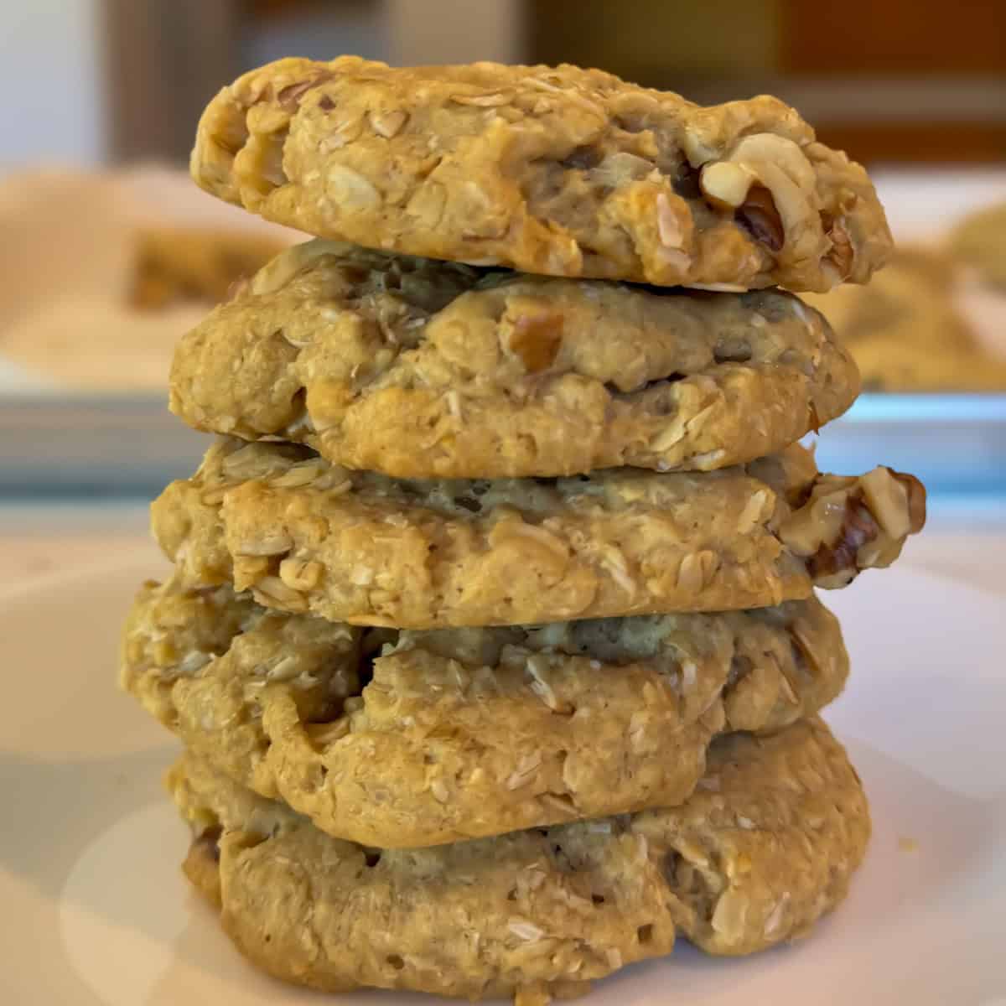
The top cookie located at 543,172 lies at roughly 19.9 cm from the camera.
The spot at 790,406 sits 21.4 cm from the camera.
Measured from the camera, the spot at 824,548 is 22.5 cm away.
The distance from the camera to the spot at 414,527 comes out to 20.5 cm.
